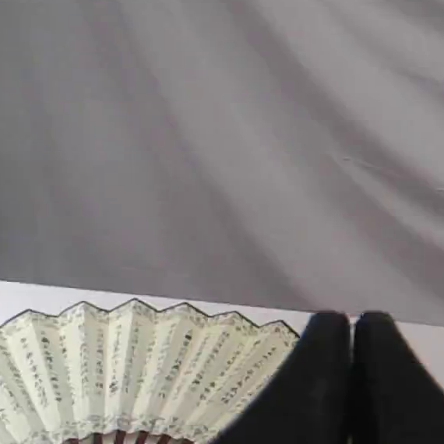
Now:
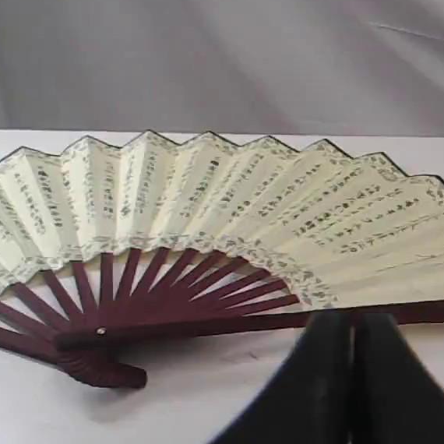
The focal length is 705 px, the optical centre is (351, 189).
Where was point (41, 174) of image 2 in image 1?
[44, 341]
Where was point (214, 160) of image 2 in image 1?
[188, 334]
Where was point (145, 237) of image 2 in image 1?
[129, 418]
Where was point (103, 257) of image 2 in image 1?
[95, 437]
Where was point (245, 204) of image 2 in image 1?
[211, 386]
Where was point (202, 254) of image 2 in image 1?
[174, 440]
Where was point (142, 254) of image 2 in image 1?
[126, 435]
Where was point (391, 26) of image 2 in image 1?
[354, 160]
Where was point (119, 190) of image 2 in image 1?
[108, 362]
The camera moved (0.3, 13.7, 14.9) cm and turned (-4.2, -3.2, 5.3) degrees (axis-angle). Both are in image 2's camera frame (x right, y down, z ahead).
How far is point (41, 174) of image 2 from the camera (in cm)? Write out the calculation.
Match in image 1: (44, 341)
Lens distortion: small
Without the rotation = (44, 341) rotated by (4.2, 3.2, -5.3) degrees = (106, 310)
Parallax in y = 310 - 174 = 136 px
Pixels from centre = 310 - 189 = 121 px
Depth = (focal length · move down - pixels from centre · move ahead) / parallax = (705 · 13.7 - 121 · 14.9) / 136 = (9658.5 - 1802.9) / 136 = 7855.6 / 136 = 57.8 cm
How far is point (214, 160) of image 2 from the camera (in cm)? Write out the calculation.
Match in image 1: (188, 334)
Lens distortion: small
Without the rotation = (188, 334) rotated by (4.2, 3.2, -5.3) degrees = (242, 292)
Parallax in y = 292 - 160 = 132 px
Pixels from centre = 292 - 189 = 103 px
Depth = (focal length · move down - pixels from centre · move ahead) / parallax = (705 · 13.7 - 103 · 14.9) / 132 = (9658.5 - 1534.7) / 132 = 8123.8 / 132 = 61.5 cm
